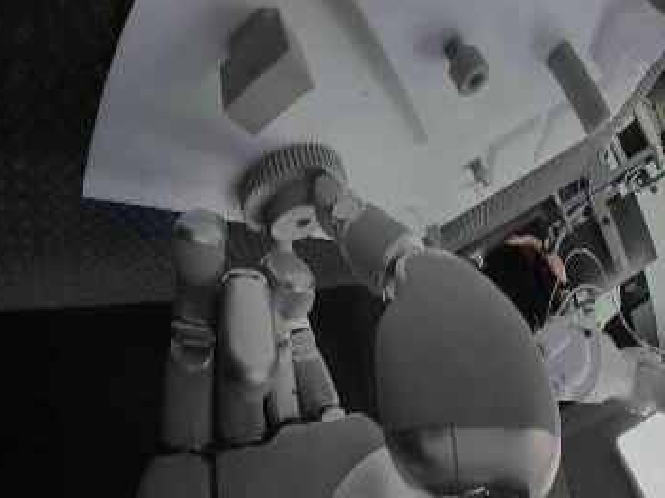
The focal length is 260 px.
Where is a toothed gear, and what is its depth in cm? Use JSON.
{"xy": [271, 175], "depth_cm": 11.2}
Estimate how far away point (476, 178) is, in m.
0.21
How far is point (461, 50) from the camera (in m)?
0.07
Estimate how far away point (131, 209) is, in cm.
10.4
